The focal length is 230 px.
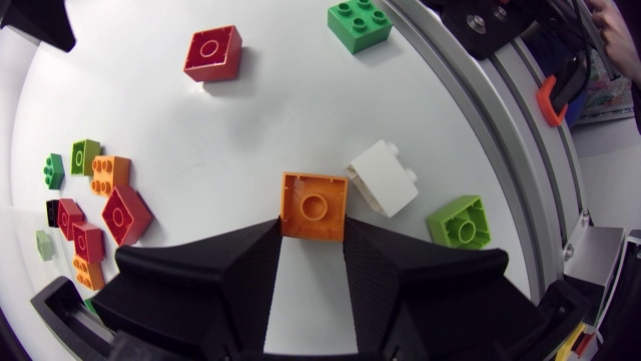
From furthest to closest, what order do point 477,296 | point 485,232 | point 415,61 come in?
point 415,61 > point 485,232 > point 477,296

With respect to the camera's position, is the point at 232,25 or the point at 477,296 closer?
the point at 477,296

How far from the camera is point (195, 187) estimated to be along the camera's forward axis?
134mm

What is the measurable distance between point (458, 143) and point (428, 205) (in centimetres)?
4.7

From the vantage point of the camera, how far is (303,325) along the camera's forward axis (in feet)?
0.399

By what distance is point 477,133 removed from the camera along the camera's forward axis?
12.7 centimetres

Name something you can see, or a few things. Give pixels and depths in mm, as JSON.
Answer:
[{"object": "orange brick", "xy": [312, 205], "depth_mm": 114}]

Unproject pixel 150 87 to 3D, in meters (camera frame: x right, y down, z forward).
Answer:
(-0.131, -0.062, 0.144)

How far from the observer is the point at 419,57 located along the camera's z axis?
13.7 centimetres

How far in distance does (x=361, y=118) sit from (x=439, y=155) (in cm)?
5.7

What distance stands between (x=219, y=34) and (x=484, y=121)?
0.603ft

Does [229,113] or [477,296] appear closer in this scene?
[477,296]

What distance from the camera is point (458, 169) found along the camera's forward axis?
0.420 feet

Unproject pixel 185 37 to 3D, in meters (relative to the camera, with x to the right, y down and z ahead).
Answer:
(-0.105, -0.105, 0.148)

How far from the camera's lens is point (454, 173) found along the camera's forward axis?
0.419 ft

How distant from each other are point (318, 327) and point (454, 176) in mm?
133

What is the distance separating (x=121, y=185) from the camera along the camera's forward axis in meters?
0.128

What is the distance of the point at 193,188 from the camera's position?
13.4 centimetres
